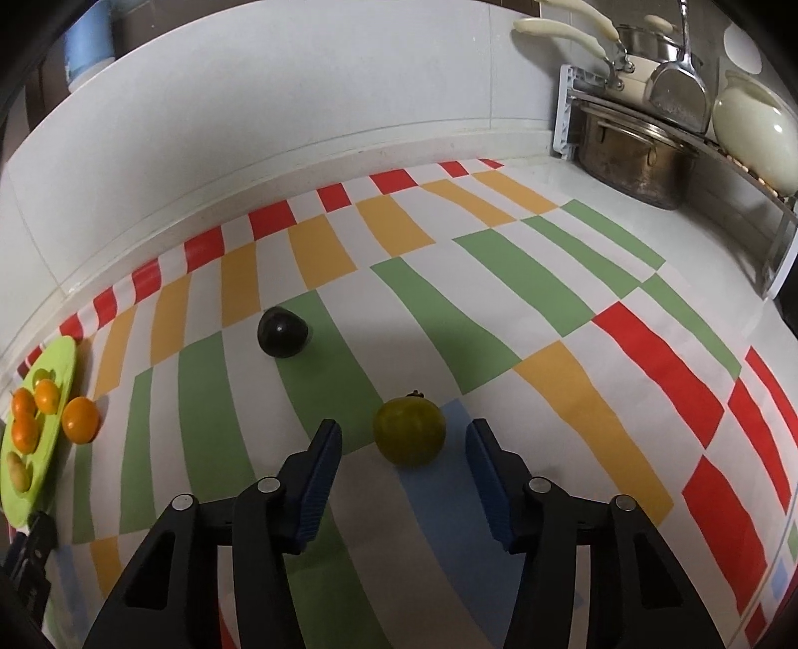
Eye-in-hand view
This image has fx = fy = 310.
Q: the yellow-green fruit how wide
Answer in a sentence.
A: The yellow-green fruit is roughly 2.7 cm across.
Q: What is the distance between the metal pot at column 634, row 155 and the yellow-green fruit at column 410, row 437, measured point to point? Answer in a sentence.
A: The metal pot and the yellow-green fruit sit about 43.0 cm from each other.
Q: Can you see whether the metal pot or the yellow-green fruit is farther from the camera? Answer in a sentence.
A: Comparing how far the metal pot and the yellow-green fruit are from the camera, the farther is the metal pot.
